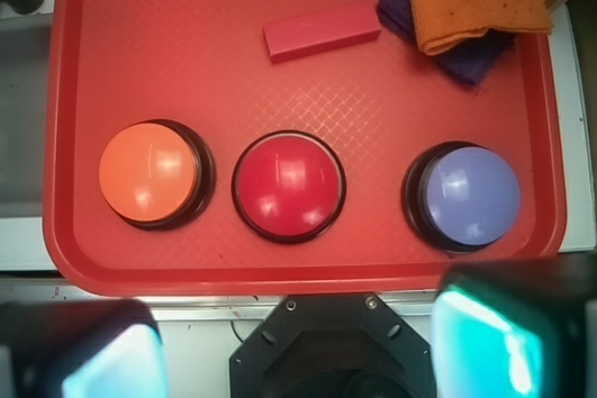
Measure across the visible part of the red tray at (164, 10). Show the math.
True size ≈ 43.5 cm
Edges: (47, 115), (554, 104)
Size in the image = √((554 - 47)² + (115 - 104)²) = 507 px
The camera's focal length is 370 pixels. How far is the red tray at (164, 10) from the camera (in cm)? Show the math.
Depth = focal length · true size / size in the image = 370 · 43.5 / 507 = 31.7 cm
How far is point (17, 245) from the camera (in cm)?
32.1
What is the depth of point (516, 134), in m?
0.316
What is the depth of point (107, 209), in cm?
31.7
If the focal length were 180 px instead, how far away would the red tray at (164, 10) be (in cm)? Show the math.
Depth = focal length · true size / size in the image = 180 · 43.5 / 507 = 15.4 cm
